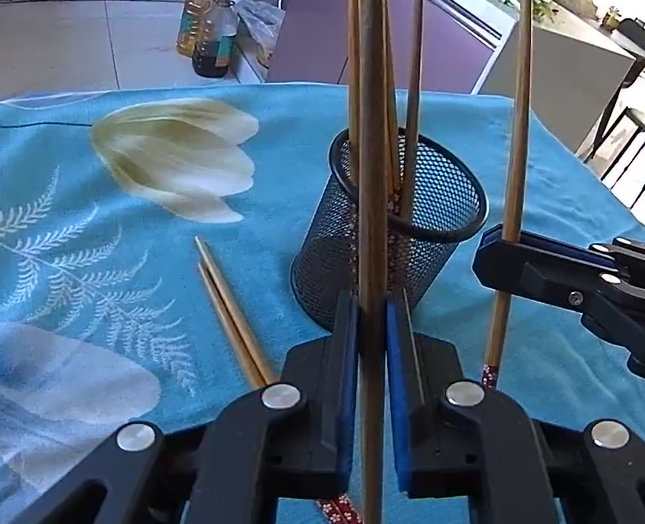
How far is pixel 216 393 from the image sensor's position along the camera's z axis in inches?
8.96

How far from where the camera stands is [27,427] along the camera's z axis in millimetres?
180

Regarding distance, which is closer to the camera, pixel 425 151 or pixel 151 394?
pixel 151 394

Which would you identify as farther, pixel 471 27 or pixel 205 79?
pixel 205 79

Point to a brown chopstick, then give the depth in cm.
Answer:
[373,118], 10.4 cm

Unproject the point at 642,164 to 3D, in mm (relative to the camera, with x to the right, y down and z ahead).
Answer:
(2342, -635, 2835)

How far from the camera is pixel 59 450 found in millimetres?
179

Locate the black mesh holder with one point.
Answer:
[425, 199]

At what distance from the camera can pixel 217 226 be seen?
299mm

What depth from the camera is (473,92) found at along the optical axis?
0.814m

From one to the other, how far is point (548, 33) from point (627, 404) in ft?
2.438

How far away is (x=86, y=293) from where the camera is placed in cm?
23.6

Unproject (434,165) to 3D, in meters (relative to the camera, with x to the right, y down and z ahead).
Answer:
(0.066, -0.056, 0.267)

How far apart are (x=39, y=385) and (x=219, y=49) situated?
176.9cm

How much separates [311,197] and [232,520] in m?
0.297

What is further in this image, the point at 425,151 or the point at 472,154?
the point at 472,154

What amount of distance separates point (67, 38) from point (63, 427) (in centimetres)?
200.8

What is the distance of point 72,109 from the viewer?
300 mm

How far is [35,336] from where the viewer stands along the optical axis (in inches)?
8.19
